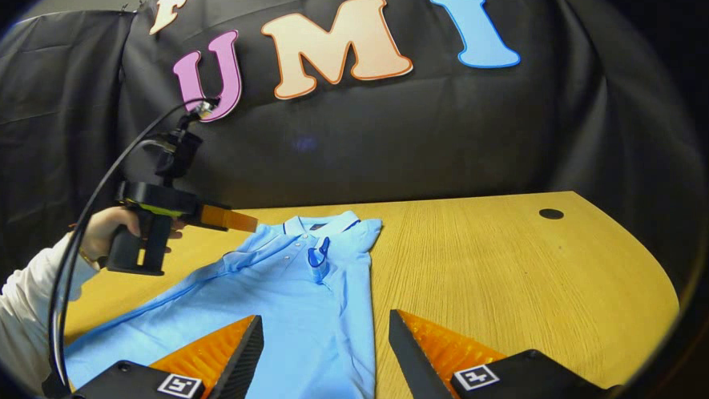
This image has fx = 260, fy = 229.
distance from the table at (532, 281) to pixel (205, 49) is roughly 1017 millimetres
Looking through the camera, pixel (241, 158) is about 701 millimetres away.
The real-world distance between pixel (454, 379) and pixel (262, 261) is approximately 399 millimetres.
